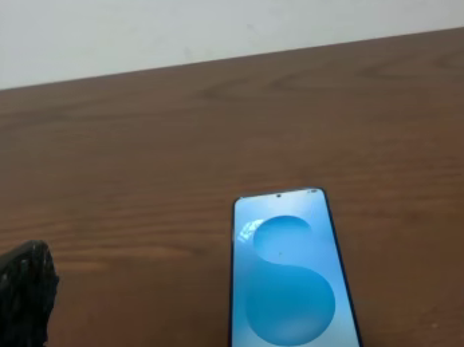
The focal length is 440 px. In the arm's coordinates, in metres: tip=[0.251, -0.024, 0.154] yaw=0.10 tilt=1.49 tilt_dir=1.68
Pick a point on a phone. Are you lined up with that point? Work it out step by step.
Phone: at (293, 322)
Going straight down, the gripper lands: below the image
Offset right in the image ≈ -0.003 m
Offset up in the image ≈ 0.093 m
Image right, in the arm's axes = (cos(yaw), sin(yaw)) = (cos(0.10), sin(0.10)) = (0.995, 0.100)
Image up, in the arm's axes = (-sin(yaw), cos(yaw)) = (-0.100, 0.995)
Move = offset right · image right + offset up · image up = -0.003 · (0.995, 0.100) + 0.093 · (-0.100, 0.995) = (-0.012, 0.092) m
New position = tip + move = (0.251, -0.024) + (-0.012, 0.092) = (0.239, 0.068) m
Distance to move = √((-0.012)² + 0.092²) = 0.093 m
Lined up (within 0.02 m)? 0.093 ≥ 0.02, so no
